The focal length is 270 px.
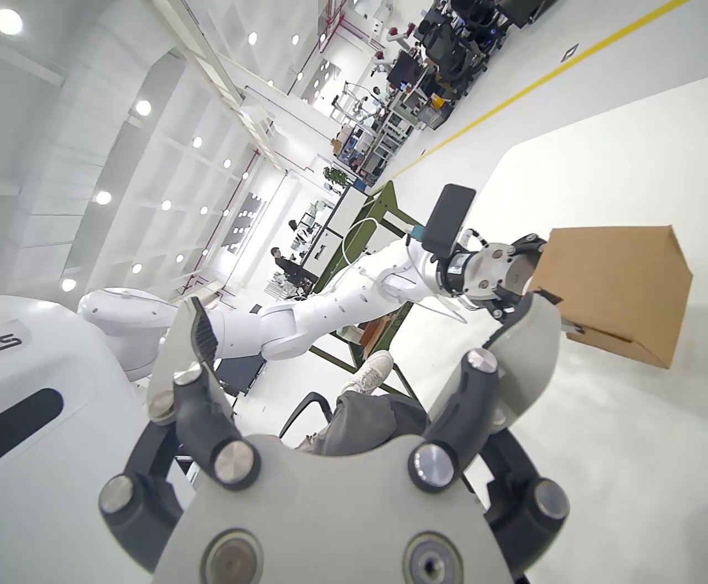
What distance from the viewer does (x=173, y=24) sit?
3.195m

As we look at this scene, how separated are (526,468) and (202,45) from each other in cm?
513.9

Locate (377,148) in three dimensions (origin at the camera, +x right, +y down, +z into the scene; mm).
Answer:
(645, -2494, 5092)

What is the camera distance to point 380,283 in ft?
1.314

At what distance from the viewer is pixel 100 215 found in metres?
3.600

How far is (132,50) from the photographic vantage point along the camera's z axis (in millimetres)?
3110

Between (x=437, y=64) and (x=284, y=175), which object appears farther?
(x=284, y=175)

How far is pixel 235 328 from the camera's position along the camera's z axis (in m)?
0.464

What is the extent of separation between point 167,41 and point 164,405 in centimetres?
530.3

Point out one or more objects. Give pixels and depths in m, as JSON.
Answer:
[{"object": "carton", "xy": [620, 288], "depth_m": 0.166}]

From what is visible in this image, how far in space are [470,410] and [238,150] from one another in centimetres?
657.7

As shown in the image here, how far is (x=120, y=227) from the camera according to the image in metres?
3.931

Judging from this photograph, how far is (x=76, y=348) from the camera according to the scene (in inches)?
9.37

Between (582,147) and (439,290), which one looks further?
(582,147)

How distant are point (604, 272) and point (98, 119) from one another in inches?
191.21

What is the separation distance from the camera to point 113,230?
12.578ft

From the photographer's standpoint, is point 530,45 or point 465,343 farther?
point 530,45

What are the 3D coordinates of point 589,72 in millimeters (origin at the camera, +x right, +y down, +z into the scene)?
(1423, -1175, 1345)
